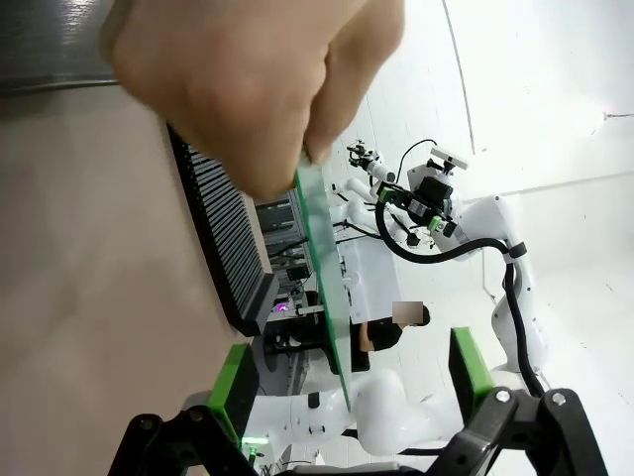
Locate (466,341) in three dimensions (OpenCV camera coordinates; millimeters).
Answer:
(54, 36, 120)

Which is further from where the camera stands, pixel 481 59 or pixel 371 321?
pixel 481 59

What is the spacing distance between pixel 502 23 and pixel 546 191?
7.690 ft

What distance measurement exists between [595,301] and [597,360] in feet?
3.663

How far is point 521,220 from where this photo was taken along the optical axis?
4479 millimetres

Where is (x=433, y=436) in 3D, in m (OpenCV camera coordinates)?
(0.251, 0.420, 0.675)

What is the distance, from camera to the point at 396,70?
3.840 m

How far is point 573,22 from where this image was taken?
3177 millimetres

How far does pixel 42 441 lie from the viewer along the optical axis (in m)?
0.172

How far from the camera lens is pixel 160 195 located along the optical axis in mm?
422

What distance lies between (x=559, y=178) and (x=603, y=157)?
0.884m

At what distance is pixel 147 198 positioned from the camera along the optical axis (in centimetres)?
39.0

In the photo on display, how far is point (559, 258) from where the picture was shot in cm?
462.3

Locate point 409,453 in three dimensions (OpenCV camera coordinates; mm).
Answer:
(232, 530, 779)

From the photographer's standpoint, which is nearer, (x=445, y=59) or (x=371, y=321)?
(x=371, y=321)

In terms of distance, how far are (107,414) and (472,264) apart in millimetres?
5159

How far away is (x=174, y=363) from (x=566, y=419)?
403mm

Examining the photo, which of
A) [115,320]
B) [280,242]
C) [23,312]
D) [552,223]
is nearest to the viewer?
[23,312]

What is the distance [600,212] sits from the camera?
425.0 cm

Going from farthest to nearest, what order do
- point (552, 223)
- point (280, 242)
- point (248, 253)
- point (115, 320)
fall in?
point (552, 223) → point (280, 242) → point (248, 253) → point (115, 320)

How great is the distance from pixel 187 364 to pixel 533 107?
4.878 meters

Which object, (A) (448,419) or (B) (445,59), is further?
(B) (445,59)

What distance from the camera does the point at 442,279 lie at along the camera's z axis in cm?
491.9
